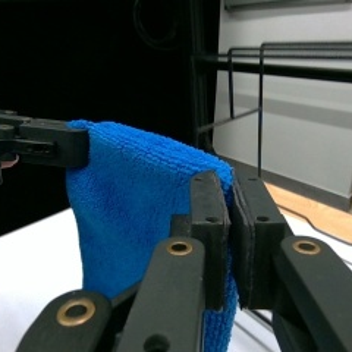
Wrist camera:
- distance from camera to the spot at pixel (258, 42) in metres?
- That's 1.5 m.
- What's the depth to the spot at pixel (121, 146) in metres?
- About 0.2 m.
- Estimate how far from the lens the spot at pixel (31, 128) is. I need it in metres.
- 0.2 m.
